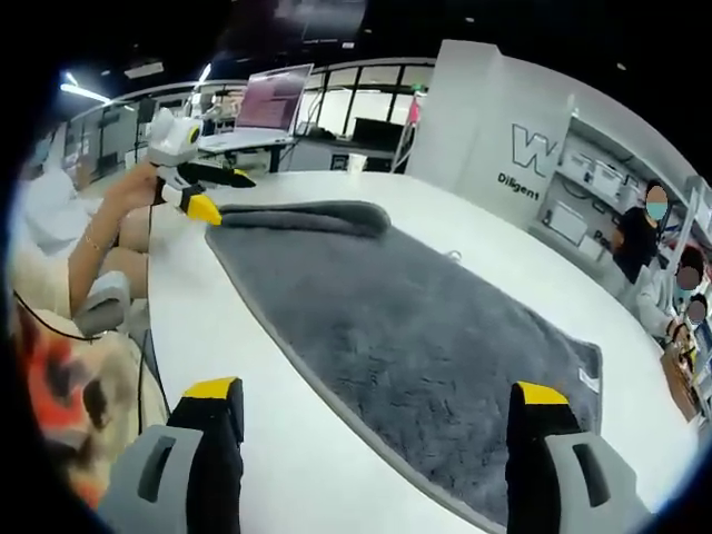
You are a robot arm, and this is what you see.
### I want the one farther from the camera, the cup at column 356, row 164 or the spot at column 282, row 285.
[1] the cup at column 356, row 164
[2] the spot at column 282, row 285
1

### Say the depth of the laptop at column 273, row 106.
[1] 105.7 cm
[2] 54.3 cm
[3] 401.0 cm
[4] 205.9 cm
2

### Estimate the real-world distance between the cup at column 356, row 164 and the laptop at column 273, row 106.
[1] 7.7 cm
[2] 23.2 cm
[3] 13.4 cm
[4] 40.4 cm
4

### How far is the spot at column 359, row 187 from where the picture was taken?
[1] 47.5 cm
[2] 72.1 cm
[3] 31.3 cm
2

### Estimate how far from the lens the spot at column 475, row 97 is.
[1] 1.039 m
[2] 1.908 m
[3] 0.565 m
2

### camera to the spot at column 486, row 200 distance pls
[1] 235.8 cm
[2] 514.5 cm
1

